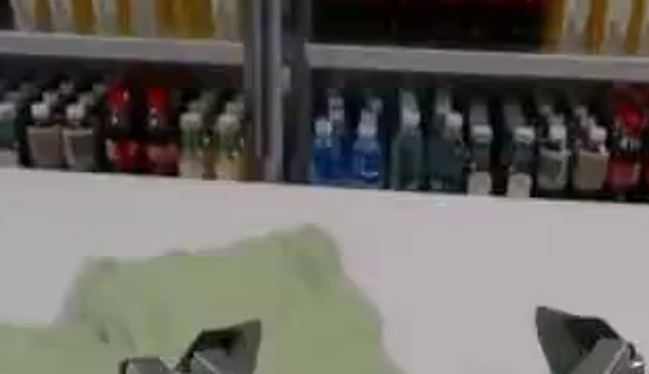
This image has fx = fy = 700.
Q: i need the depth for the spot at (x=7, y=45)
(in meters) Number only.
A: 1.30
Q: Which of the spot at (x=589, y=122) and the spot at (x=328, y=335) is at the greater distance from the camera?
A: spot at (x=589, y=122)
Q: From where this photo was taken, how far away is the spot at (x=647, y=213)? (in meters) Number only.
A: 0.55
